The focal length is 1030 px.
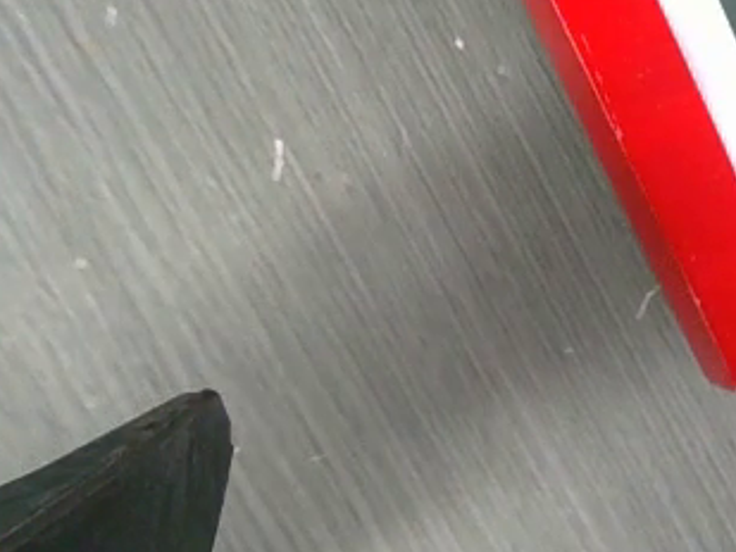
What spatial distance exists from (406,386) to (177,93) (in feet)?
0.28

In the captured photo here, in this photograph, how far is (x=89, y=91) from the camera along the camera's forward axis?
0.821ft

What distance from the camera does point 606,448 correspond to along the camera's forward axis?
25.3cm

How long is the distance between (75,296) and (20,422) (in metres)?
0.03

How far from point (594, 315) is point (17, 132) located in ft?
0.46

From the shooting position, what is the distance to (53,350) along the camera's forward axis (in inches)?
10.06

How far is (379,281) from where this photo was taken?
0.825 ft

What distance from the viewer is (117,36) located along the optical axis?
0.25m

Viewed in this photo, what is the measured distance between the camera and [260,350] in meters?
0.25

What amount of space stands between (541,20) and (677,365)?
9.6cm

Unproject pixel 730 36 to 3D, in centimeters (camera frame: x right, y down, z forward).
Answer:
(8.7, -5.8, 23.8)

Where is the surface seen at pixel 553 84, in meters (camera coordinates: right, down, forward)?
(0.045, -0.046, 0.246)

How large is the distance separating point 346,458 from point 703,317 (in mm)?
97

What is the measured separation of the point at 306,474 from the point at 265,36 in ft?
0.34

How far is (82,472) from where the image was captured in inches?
4.77

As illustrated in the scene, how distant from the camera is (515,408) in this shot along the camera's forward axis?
25.3 centimetres

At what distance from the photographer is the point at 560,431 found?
0.25 meters

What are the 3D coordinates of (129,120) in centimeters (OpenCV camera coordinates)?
(-5.3, -3.6, 25.0)
